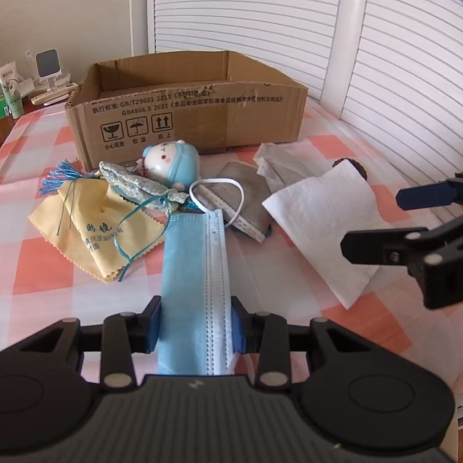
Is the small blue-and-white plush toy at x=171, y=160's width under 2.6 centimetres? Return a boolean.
False
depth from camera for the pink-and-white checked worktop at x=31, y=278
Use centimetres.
17.8 centimetres.
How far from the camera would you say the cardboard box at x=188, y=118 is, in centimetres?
24.2 centimetres.
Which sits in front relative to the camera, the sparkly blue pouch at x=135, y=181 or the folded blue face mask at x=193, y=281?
The folded blue face mask.
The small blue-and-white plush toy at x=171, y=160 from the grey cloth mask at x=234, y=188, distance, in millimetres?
56 millimetres.
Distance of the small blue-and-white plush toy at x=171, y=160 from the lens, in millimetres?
206 millimetres.
